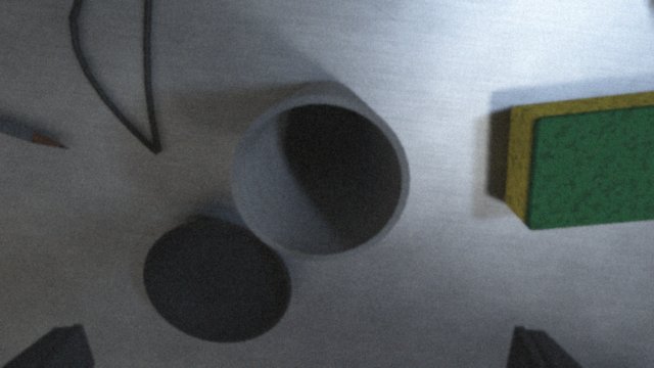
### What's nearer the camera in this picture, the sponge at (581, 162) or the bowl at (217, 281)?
the sponge

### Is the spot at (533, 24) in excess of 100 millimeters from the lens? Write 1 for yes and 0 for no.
1

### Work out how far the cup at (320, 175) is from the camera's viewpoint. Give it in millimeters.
approximately 221 millimeters

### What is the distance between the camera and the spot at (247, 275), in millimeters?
approximately 290 millimeters

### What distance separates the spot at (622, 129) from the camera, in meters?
approximately 0.209 meters

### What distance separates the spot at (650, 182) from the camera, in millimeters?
approximately 221 millimeters

